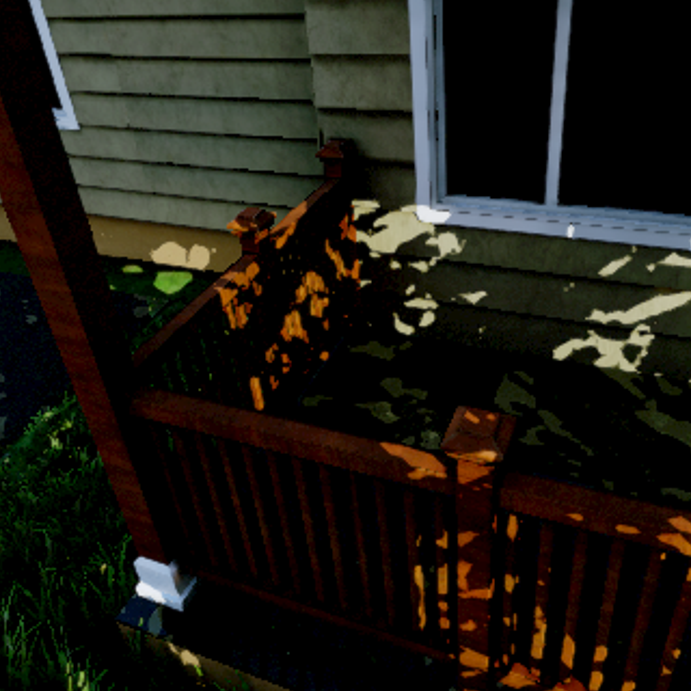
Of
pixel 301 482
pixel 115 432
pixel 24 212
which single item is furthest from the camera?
pixel 115 432

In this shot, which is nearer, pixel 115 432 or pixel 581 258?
pixel 115 432

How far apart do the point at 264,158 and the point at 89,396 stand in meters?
2.94

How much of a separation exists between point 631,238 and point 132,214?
3.88m

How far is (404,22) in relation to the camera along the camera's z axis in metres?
2.87

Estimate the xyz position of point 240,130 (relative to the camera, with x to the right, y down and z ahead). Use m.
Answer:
(-0.70, -1.46, 4.60)

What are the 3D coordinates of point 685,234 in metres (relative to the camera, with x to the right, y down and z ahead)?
(1.47, -0.48, 2.90)

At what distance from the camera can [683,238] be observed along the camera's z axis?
2907 millimetres

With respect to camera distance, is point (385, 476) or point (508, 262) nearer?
point (385, 476)

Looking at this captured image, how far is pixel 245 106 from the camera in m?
4.49

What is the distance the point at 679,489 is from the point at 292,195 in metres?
3.05

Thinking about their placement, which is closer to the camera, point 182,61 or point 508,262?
point 508,262

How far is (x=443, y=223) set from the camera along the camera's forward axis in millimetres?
3359

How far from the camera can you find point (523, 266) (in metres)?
3.30

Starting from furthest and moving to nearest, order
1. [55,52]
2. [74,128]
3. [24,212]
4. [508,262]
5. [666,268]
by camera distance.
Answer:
[74,128] > [55,52] > [508,262] > [666,268] > [24,212]

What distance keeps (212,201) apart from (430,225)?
2231mm

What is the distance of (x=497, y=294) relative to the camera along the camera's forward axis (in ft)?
11.3

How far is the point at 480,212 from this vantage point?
3.24 metres

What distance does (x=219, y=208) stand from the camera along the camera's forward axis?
16.6 feet

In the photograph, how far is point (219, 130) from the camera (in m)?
4.67

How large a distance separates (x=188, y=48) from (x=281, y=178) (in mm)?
1010

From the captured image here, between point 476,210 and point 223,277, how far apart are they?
1312 millimetres

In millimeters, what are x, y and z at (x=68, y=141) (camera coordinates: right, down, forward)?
(-2129, -1586, 5304)
